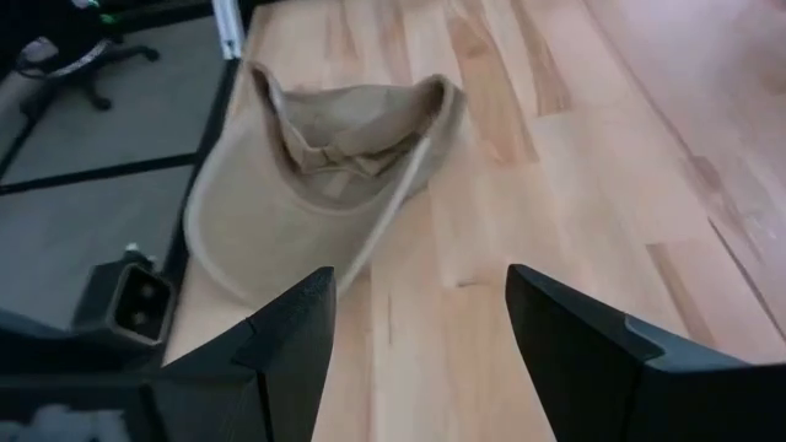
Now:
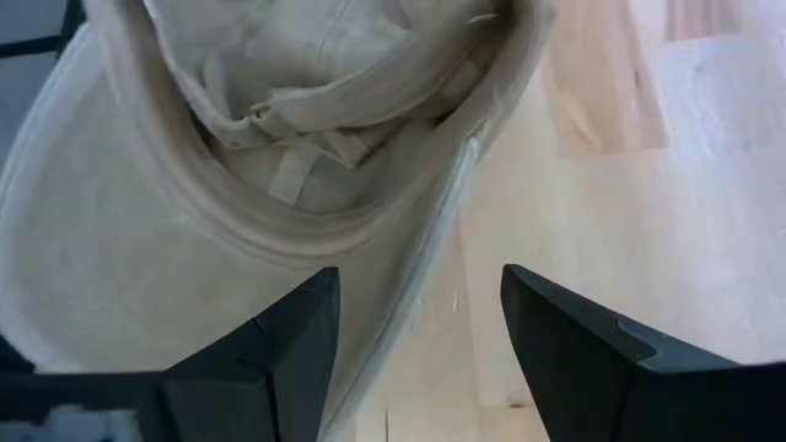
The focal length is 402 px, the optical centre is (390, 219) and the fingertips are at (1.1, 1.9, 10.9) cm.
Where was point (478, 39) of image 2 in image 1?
[430, 106]
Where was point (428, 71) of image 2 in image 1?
[406, 119]
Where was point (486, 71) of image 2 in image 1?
[433, 116]
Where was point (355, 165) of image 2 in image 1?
[375, 175]
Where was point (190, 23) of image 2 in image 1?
[289, 110]
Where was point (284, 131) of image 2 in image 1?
[337, 156]
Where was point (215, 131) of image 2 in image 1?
[300, 160]
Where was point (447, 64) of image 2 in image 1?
[416, 116]
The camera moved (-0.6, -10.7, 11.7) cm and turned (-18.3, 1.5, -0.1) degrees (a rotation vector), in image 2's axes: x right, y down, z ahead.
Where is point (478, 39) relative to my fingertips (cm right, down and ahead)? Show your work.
Match in image 1: (430, 106)
Lens distortion: small
Corrected for the turn = (430, 106) rotated by (18.3, -1.5, 0.1) degrees = (425, -52)
Disparity in y = -52 − 39 = -91 px
Pixels from centre = -52 − 219 = -271 px
Depth = (focal length × move down − pixels from centre × move ahead) ÷ disparity = (402 × (-10.7) − (-271) × 11.7) ÷ (-91) = (-4301.4 − (-3170.7)) ÷ (-91) = -1130.7 ÷ (-91) = 12.4 cm
Right of the camera = (x − centre x) × depth ÷ focal length = (478 − 390) × 12.4 ÷ 402 = 2.7 cm
Down from the camera = (y − centre y) × depth ÷ focal length = (39 − 219) × 12.4 ÷ 402 = -5.6 cm
From the fingertips = (right, down, depth) − fingertips = (2.7, -5.6, 12.4) − (1.1, 1.9, 10.9) = (1.6, -7.5, 1.5) cm
Would the fingertips close on that exact spot? no
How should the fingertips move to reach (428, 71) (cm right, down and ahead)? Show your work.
Match in image 1: (406, 119)
Lens distortion: small
Corrected for the turn = (406, 119) rotated by (18.3, -1.5, 0.1) degrees = (397, -35)
Disparity in y = -35 − 71 = -106 px
Pixels from centre = -35 − 219 = -254 px
Depth = (focal length × move down − pixels from centre × move ahead) ÷ disparity = (402 × (-10.7) − (-254) × 11.7) ÷ (-106) = (-4301.4 − (-2971.8)) ÷ (-106) = -1329.6 ÷ (-106) = 12.5 cm
Right of the camera = (x − centre x) × depth ÷ focal length = (428 − 390) × 12.5 ÷ 402 = 1.2 cm
Down from the camera = (y − centre y) × depth ÷ focal length = (71 − 219) × 12.5 ÷ 402 = -4.6 cm
From the fingertips = (right, down, depth) − fingertips = (1.2, -4.6, 12.5) − (1.1, 1.9, 10.9) = (0.1, -6.5, 1.6) cm
Would the fingertips close on that exact spot? no
